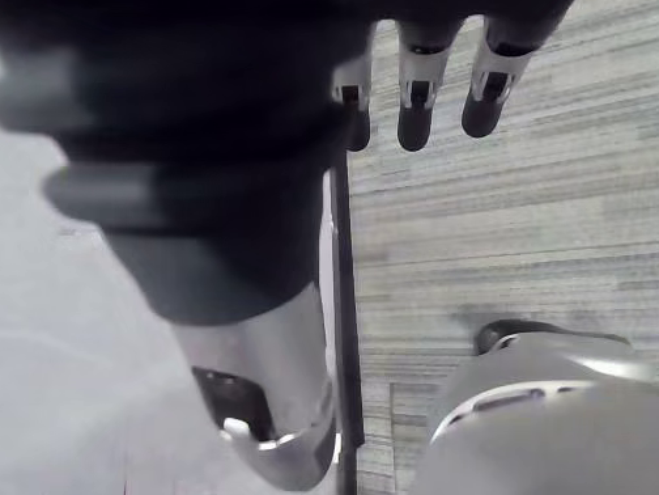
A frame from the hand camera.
* **depth of the surface at (579, 4):** 581 mm
* **the surface at (638, 333) vs the surface at (532, 199) farther:** The surface at (532, 199)
* **line length the surface at (488, 308) to the surface at (11, 156):** 570 mm
* **estimated depth of the surface at (617, 275):** 508 mm
* **the surface at (11, 156) depth (from camera):** 278 mm
* **depth of the surface at (118, 293):** 336 mm
* **viewer distance to the surface at (488, 308):** 585 mm
* **d(the surface at (579, 4), the surface at (638, 333)):** 494 mm
